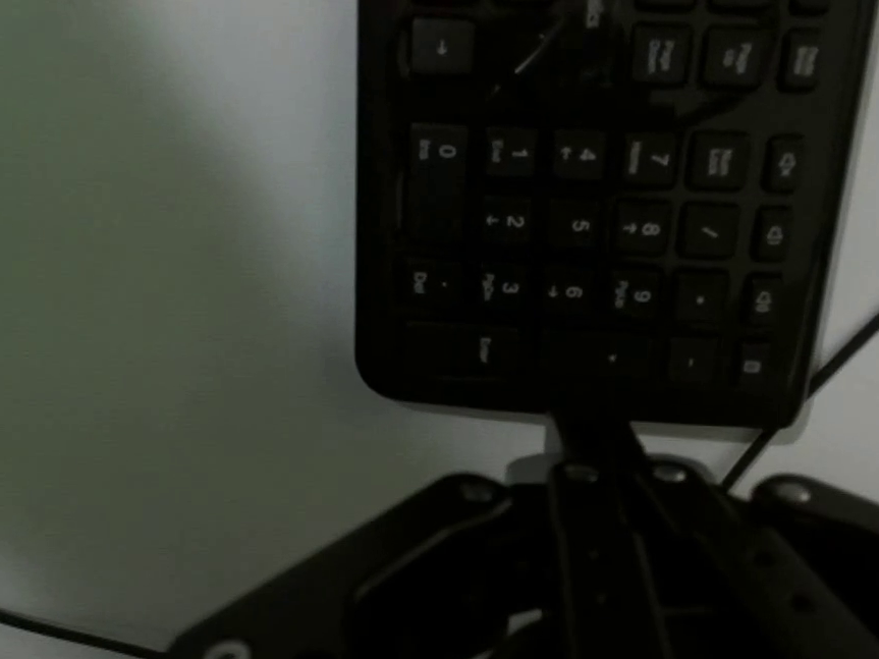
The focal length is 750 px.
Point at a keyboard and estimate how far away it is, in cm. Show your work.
Position in the image: (605, 139)
Edges: (357, 208), (838, 213)
Apparent size = √((838 − 357)² + (213 − 208)²) = 481 px
True size ≈ 13.5 cm
Distance = focal length × true size ÷ apparent size = 750 × 13.5 ÷ 481 = 21.0 cm
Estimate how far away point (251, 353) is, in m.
0.243
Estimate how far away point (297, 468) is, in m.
0.255
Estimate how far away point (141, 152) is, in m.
0.225
